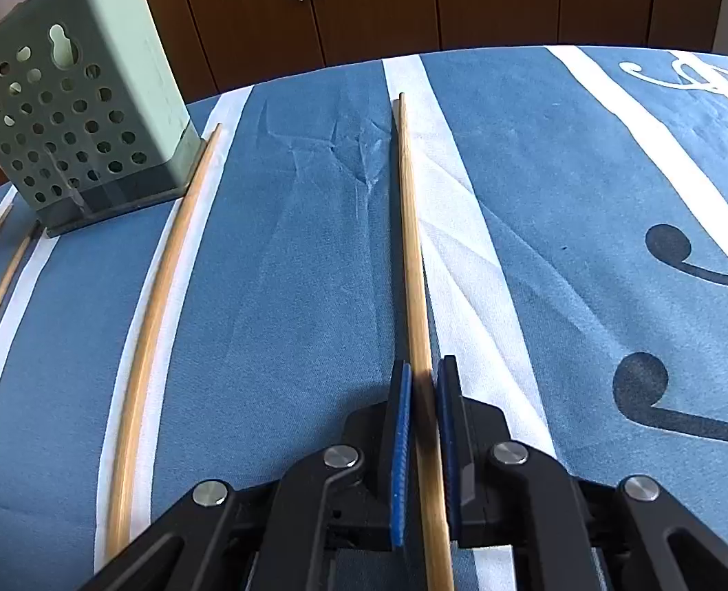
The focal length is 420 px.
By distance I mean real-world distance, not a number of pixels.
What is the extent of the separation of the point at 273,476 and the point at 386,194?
129 millimetres

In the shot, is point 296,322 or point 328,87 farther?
point 328,87

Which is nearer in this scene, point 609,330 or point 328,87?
point 609,330

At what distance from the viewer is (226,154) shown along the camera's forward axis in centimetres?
24.3

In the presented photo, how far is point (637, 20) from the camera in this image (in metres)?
1.038

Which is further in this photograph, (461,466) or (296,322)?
(296,322)

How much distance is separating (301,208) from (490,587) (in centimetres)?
17.1

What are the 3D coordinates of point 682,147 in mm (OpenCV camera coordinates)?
(177, -83, 180)

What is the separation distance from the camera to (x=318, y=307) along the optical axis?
15.9cm

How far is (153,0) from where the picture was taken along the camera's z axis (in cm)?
97.8

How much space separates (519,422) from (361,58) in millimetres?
1370

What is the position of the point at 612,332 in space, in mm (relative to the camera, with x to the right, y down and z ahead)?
(84, 14, 128)

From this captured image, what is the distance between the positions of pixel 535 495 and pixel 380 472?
0.029 meters

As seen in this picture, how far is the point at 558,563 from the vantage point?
4.8 cm

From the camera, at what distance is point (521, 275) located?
15.0 centimetres

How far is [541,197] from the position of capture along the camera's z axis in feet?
0.568

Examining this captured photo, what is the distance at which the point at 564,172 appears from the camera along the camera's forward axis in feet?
0.595
